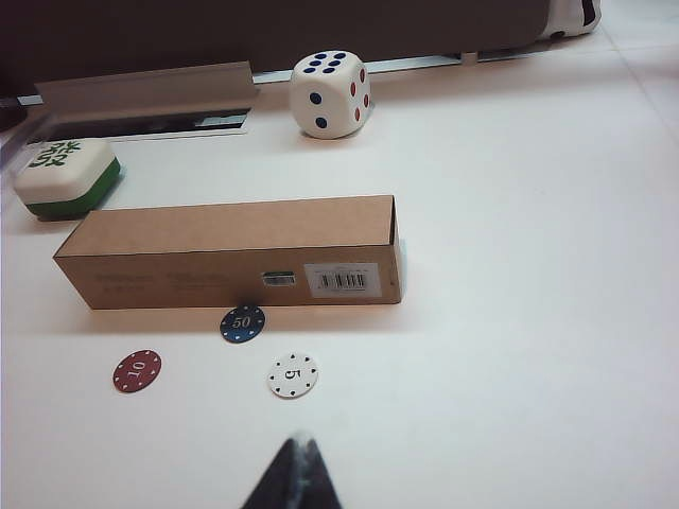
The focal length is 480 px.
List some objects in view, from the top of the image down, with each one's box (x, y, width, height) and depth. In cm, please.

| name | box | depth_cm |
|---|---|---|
| white dice | [290, 50, 80, 89] | 57.2 |
| brown cardboard box | [54, 196, 347, 113] | 37.2 |
| blue poker chip | [220, 305, 45, 39] | 41.2 |
| red poker chip | [112, 350, 49, 42] | 39.2 |
| white poker chip | [267, 352, 51, 47] | 36.7 |

